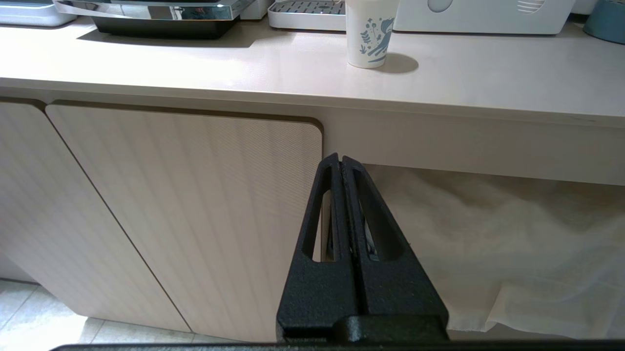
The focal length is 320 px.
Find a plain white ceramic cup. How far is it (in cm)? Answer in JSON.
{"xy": [365, 54], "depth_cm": 42.8}
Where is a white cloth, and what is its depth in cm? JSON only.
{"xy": [515, 238], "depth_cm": 64.9}
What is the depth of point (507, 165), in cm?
41.8
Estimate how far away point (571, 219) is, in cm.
62.2
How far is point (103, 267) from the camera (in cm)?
78.0
